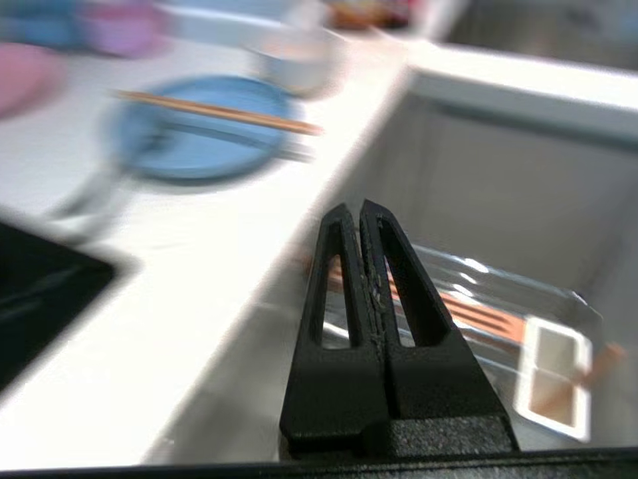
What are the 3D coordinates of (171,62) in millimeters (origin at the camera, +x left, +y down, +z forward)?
(216, -255, 625)

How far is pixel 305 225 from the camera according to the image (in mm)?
377

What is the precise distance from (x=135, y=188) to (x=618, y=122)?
59.1 centimetres

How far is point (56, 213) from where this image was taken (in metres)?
0.381

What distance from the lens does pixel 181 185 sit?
41.3 cm

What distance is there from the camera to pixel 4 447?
0.237 metres

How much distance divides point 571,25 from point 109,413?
105.5cm

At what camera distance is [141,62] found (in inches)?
24.68

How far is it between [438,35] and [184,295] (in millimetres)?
616

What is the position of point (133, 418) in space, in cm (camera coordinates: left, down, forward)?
(10.9, 10.5, 25.0)

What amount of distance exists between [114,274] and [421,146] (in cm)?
53.0

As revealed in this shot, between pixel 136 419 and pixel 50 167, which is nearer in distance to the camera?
pixel 136 419

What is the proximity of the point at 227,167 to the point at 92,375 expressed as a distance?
21.6 centimetres

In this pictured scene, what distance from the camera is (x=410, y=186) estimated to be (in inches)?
30.32

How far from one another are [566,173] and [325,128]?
0.400 meters

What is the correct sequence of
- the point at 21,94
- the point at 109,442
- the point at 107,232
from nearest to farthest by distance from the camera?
the point at 109,442, the point at 107,232, the point at 21,94

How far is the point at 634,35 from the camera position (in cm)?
85.1

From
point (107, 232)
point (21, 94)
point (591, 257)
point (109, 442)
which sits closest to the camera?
point (109, 442)

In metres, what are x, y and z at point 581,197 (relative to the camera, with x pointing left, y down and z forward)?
(-0.405, -0.065, 0.664)

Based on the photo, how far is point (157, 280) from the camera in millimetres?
326

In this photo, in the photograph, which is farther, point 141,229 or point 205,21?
point 205,21

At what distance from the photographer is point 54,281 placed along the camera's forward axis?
31.9 centimetres

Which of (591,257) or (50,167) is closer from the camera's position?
(50,167)
